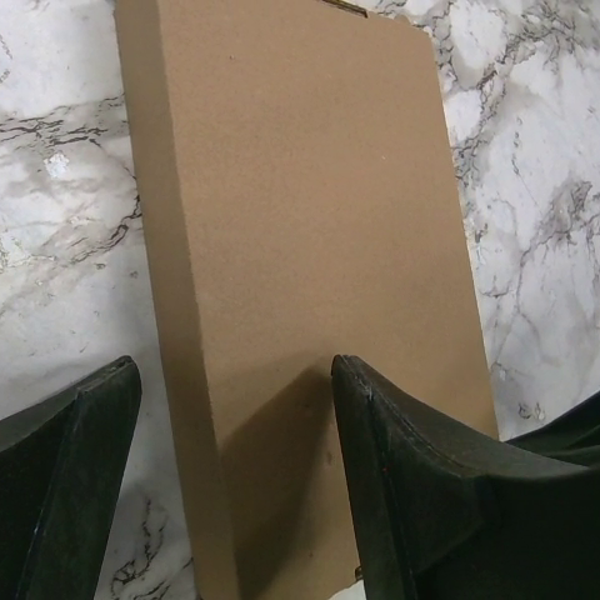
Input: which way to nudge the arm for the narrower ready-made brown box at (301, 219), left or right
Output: Right.
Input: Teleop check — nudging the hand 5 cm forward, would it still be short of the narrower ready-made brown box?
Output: Nope.
